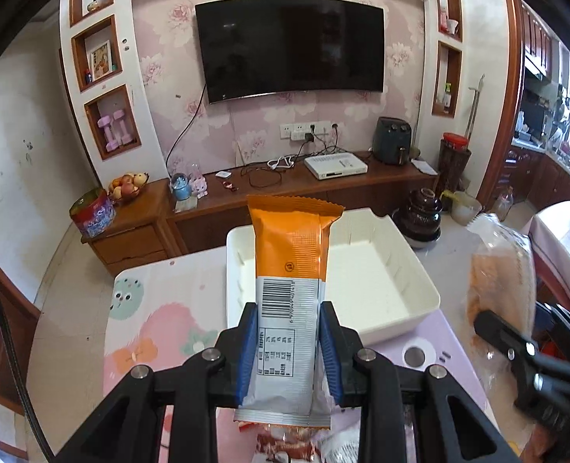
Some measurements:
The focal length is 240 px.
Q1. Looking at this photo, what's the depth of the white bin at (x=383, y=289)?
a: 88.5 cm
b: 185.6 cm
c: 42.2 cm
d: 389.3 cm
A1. c

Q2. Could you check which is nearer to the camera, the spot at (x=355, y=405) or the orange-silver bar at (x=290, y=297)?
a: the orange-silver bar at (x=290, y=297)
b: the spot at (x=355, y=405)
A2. b

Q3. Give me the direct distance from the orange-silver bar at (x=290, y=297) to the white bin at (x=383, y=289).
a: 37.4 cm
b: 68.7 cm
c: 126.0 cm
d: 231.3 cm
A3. a

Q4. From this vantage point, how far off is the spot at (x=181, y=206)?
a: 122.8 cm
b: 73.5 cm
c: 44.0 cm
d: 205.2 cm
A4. a

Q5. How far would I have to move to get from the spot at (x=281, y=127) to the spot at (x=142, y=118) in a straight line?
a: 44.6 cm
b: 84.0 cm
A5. b

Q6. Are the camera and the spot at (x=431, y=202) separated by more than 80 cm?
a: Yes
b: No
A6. a

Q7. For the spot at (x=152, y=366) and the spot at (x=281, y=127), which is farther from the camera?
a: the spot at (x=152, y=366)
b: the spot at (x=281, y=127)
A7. b

